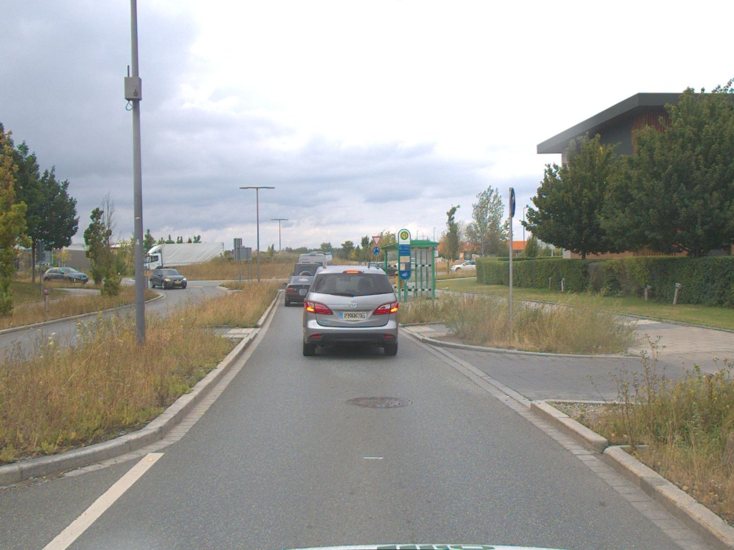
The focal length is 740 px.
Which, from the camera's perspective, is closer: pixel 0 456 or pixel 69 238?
pixel 0 456

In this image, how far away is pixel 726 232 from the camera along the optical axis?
21942mm

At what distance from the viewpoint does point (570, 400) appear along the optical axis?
811 cm

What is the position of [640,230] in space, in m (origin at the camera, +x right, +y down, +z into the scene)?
(8.33, -1.29, 22.27)

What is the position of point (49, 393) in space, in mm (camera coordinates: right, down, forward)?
(-2866, 1020, 6826)

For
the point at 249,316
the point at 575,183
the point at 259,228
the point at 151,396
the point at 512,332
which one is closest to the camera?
the point at 151,396

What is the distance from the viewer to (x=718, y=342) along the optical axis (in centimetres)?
1306

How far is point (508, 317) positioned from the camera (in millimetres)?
15721

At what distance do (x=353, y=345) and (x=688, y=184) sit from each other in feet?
44.3

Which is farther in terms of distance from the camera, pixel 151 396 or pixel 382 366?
pixel 382 366

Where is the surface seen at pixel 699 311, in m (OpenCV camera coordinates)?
(8.56, 0.90, 18.74)

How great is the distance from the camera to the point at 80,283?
5878cm

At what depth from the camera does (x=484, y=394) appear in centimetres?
922

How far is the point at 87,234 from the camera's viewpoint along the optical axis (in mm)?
57945

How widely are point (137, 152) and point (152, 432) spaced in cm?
679

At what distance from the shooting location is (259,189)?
2158 inches

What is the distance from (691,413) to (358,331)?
6.61m

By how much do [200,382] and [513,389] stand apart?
13.2 ft

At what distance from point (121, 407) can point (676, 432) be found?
5.25 metres

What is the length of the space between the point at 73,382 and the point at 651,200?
1834cm

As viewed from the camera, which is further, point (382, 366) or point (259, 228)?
point (259, 228)

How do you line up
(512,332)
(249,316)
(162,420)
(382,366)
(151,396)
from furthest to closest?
(249,316) → (512,332) → (382,366) → (151,396) → (162,420)

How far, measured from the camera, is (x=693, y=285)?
22.1 m
